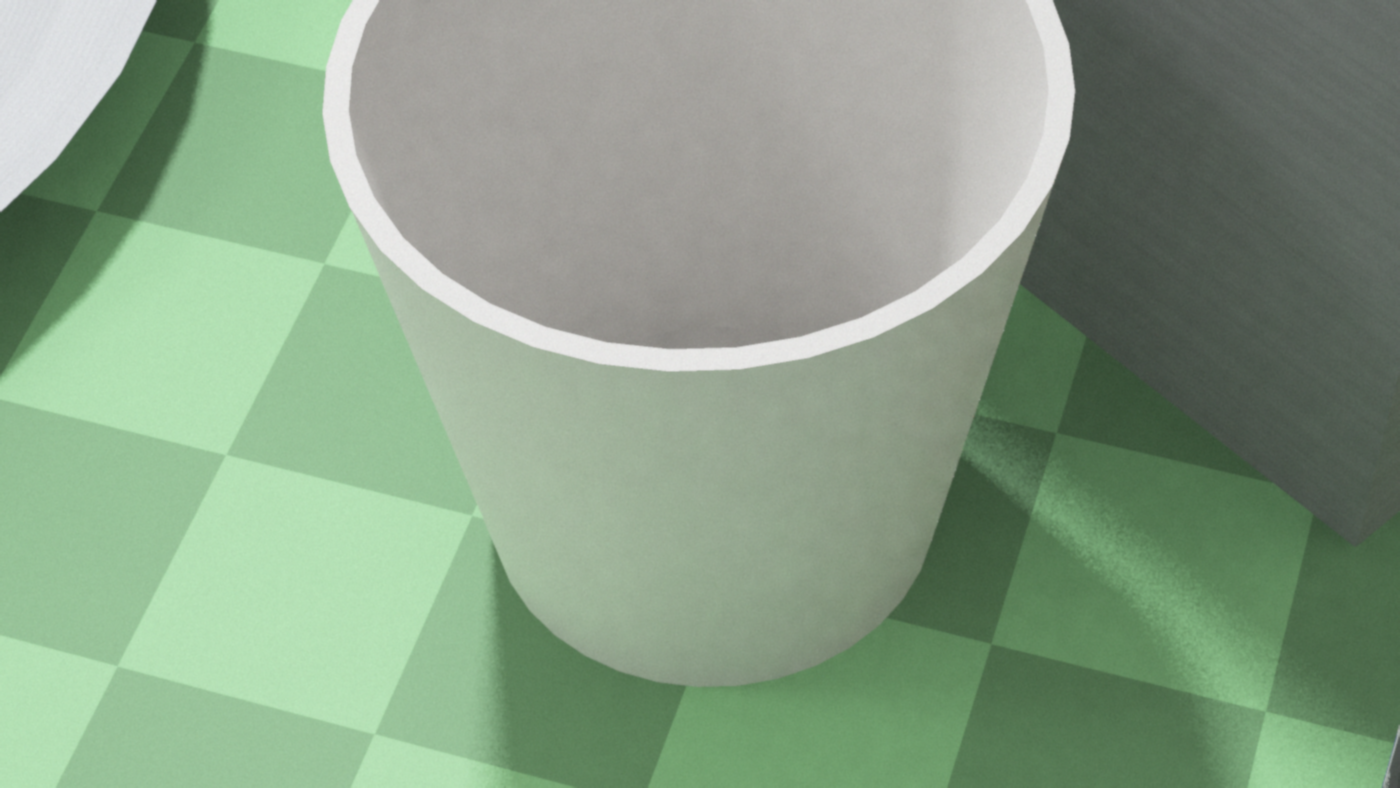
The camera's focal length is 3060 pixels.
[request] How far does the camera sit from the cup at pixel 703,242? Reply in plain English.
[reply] Its depth is about 431 millimeters.
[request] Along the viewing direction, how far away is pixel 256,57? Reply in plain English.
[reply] Close to 483 millimeters.
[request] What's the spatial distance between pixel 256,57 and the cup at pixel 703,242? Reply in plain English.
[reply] About 93 millimeters, straight-line.
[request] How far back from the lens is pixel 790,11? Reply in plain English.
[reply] The camera is 402 millimeters from pixel 790,11.
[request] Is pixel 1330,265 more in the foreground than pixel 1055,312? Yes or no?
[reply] yes
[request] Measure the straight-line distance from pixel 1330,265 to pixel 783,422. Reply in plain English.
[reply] Approximately 84 millimeters.
